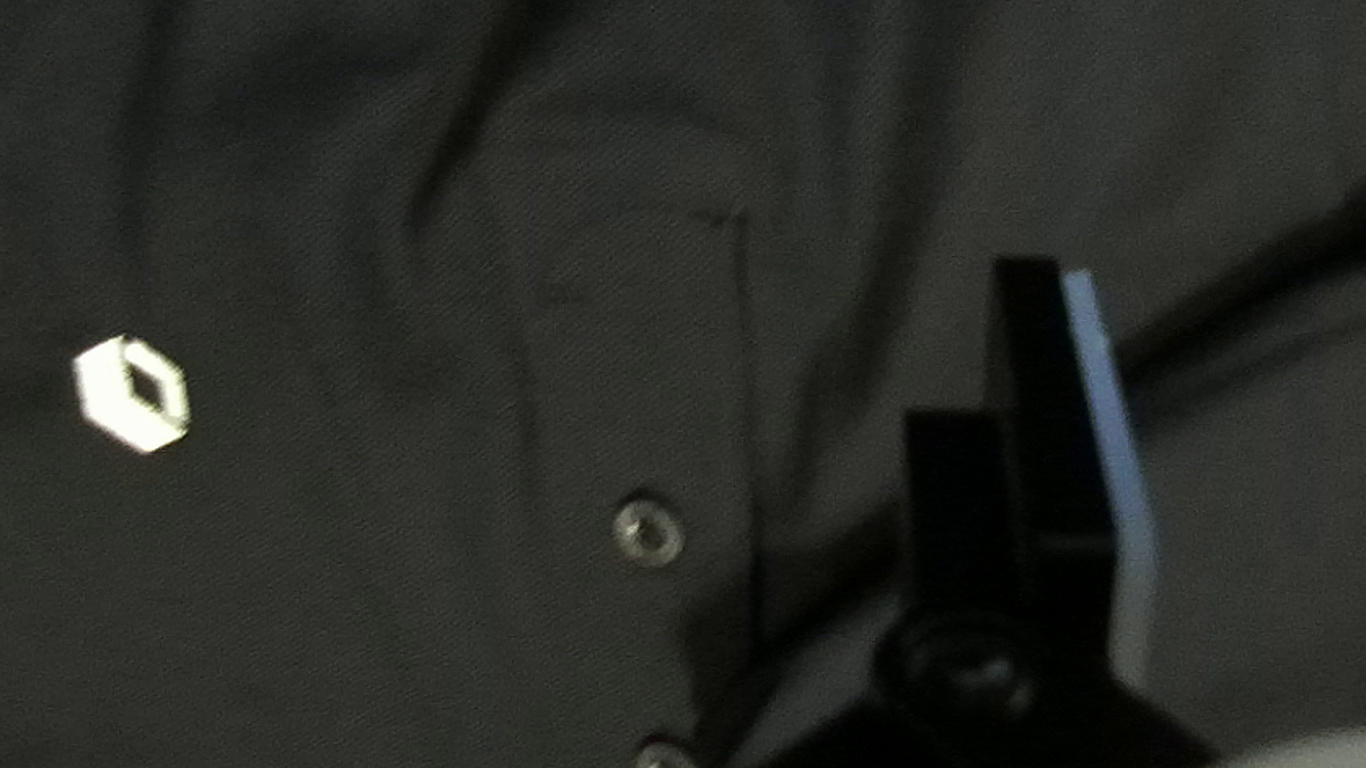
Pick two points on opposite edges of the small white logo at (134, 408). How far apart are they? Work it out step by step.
Actual span ≈ 2.1 cm
Endpoints: (117, 336), (146, 453)
Span in the image = √((146 - 117)² + (453 - 336)²) = 121 px
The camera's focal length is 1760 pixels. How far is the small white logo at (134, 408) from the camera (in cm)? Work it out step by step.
Depth = focal length · actual span / span in the image = 1760 · 2.1 / 121 = 30.5 cm
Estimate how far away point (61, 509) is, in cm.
31.3
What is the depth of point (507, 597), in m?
0.297
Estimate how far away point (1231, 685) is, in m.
0.274
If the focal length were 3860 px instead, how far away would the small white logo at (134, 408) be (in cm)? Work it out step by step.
Depth = focal length · actual span / span in the image = 3860 · 2.1 / 121 = 67.0 cm
